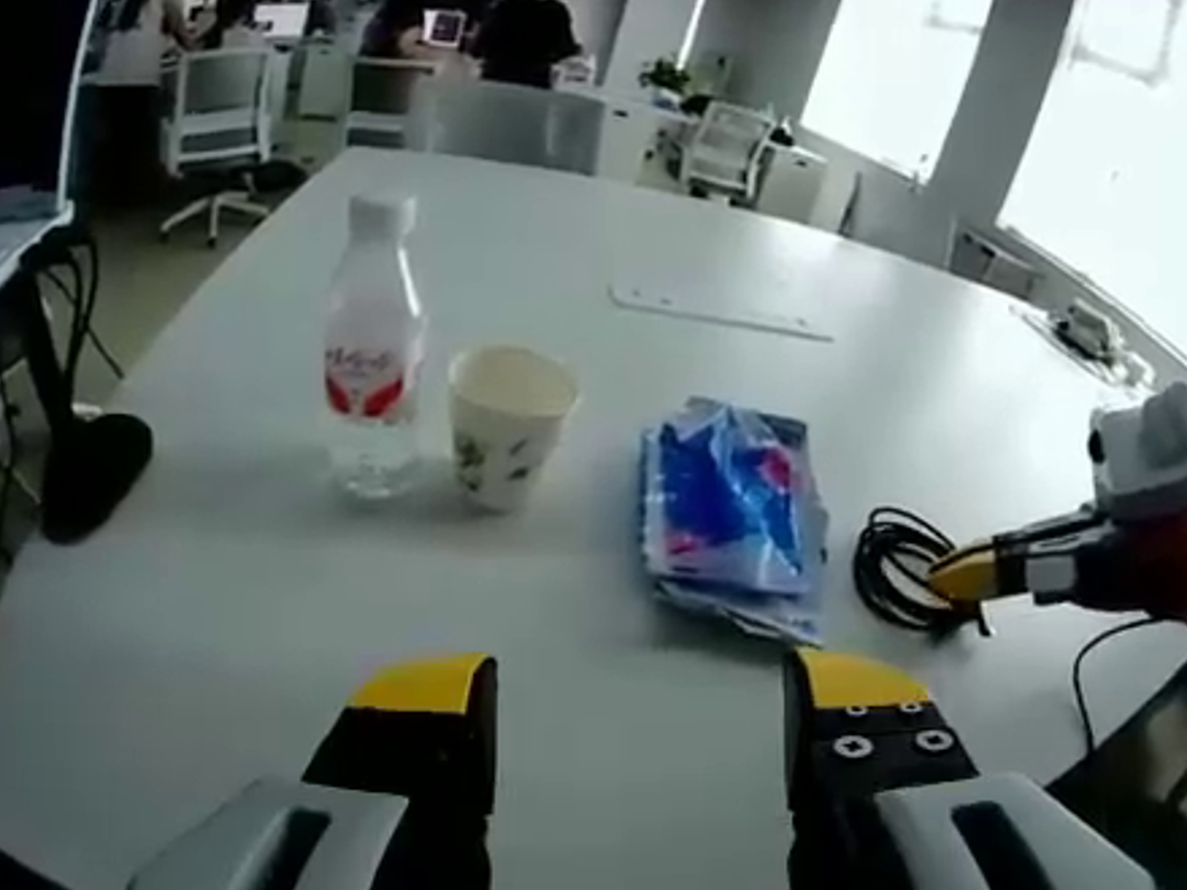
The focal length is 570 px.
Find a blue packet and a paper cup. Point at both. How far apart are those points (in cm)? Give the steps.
Blue packet: at (728, 509), depth ≈ 31.8 cm
Paper cup: at (506, 426), depth ≈ 28.6 cm
Difference across the image ≈ 12.7 cm
Depth difference = 31.8 - 28.6 = 3.2 cm
Straight-line distance = sqrt(difference across the image^2 + depth difference^2) = sqrt(12.7^2 + 3.2^2) = 13.1 cm
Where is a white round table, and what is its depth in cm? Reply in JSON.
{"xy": [274, 607], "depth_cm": 22.9}
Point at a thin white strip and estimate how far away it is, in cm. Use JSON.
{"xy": [728, 301], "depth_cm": 70.5}
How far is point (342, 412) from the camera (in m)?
0.269
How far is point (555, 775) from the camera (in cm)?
21.0
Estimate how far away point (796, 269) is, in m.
0.921
